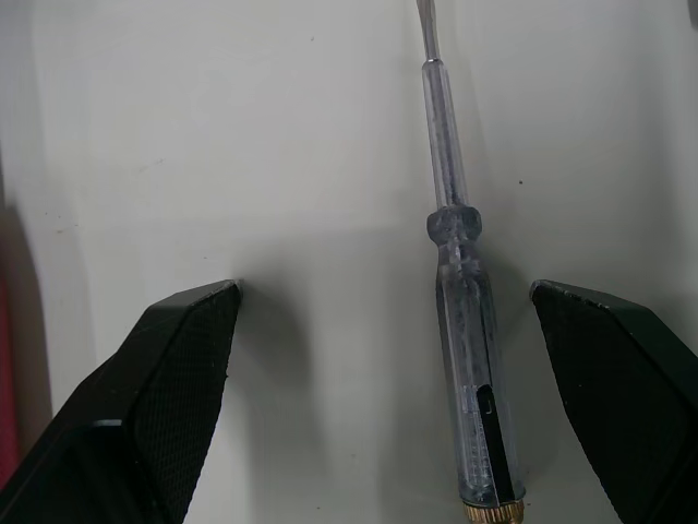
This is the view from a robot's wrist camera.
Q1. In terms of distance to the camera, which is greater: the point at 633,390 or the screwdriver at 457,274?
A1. the screwdriver at 457,274

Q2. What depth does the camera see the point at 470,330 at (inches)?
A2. ~3.4 in

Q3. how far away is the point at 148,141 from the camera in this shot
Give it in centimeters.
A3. ~10.7 cm

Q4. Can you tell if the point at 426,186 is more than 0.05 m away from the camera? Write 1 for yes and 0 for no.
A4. 1

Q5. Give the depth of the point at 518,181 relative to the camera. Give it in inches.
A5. ~3.9 in

